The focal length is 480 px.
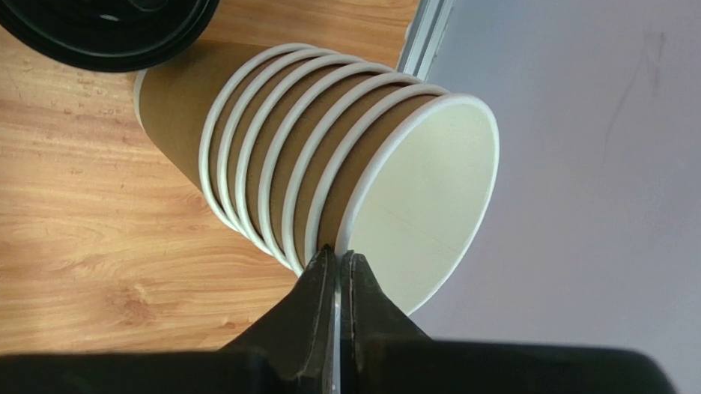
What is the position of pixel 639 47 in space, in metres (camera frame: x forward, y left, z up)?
(0.280, -0.166, 0.086)

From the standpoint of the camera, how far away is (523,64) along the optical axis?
34.3 centimetres

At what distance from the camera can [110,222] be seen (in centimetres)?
30.9

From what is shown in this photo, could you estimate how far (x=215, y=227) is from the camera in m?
0.349

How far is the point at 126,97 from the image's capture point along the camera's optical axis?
0.276 meters

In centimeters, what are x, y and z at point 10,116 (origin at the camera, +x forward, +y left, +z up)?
(25.2, 18.3, 4.3)

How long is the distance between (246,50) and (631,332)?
10.27 inches

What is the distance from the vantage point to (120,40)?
200mm

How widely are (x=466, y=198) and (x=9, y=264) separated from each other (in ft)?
0.915

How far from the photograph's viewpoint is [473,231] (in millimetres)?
196

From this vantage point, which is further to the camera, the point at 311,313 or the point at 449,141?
the point at 449,141

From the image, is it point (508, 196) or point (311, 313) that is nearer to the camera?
point (311, 313)

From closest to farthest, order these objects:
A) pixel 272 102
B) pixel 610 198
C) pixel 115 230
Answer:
pixel 272 102 < pixel 610 198 < pixel 115 230

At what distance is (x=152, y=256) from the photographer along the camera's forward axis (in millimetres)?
336

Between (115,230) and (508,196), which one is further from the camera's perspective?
(508,196)

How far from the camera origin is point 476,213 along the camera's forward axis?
0.193 metres

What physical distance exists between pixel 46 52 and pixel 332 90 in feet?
0.391

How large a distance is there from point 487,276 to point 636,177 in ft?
0.405

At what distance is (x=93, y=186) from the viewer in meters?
0.292

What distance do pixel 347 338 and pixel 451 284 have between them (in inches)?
12.57

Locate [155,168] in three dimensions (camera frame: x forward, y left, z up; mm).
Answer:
(305, 125, 18)

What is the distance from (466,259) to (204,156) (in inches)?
9.92

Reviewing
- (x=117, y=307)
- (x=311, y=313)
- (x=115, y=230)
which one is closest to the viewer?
(x=311, y=313)
